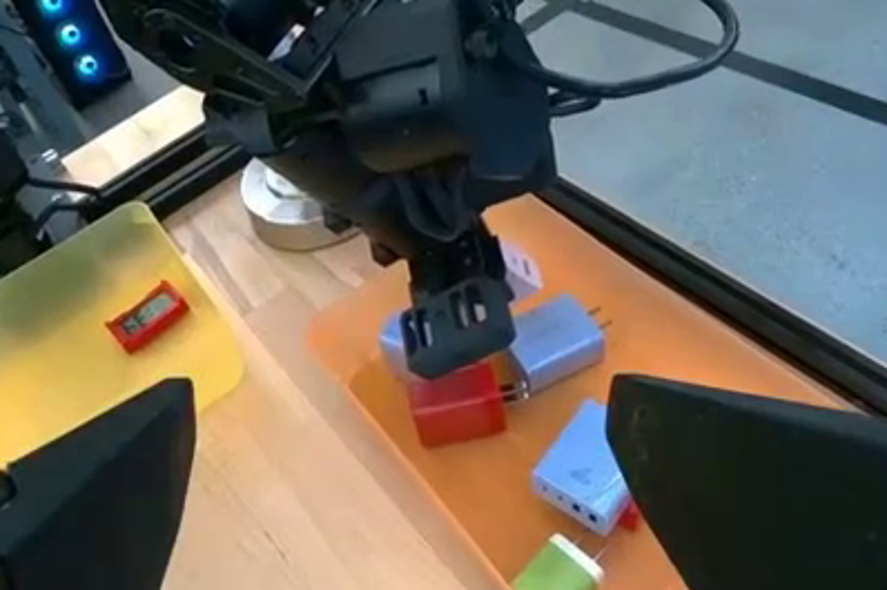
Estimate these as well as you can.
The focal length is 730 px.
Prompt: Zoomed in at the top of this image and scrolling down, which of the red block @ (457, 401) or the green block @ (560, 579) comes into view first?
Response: the red block

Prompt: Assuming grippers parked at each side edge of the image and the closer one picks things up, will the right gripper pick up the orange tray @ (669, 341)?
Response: yes

